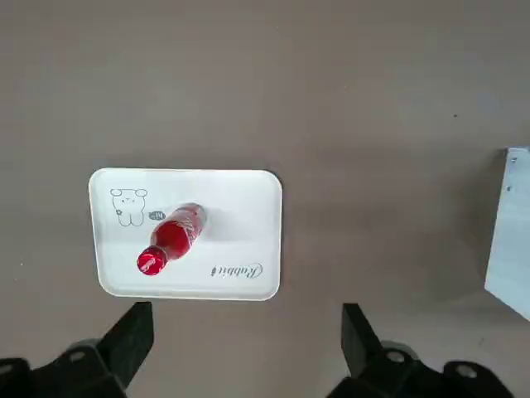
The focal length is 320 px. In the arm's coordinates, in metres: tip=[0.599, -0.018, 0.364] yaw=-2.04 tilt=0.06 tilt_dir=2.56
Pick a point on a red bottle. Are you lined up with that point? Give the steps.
Red bottle: at (174, 236)
Where the gripper would land: (266, 192)
Gap right in the picture ≈ -0.111 m
Gap up in the picture ≈ -0.034 m
Picture right, in the arm's axes = (cos(yaw), sin(yaw)) = (cos(-2.04), sin(-2.04)) = (-0.452, -0.892)
Picture up, in the arm's axes = (-sin(yaw), cos(yaw)) = (0.892, -0.452)
Move = gap right · picture right + gap up · picture up = -0.111 · (-0.452, -0.892) + (-0.034) · (0.892, -0.452) = (0.020, 0.114) m
Target = tip + move = (0.599, -0.018) + (0.020, 0.114) = (0.619, 0.096) m
Length of the move = √(0.020² + 0.114²) = 0.116 m
Lined up (within 0.02 m)? 0.116 ≥ 0.02, so no
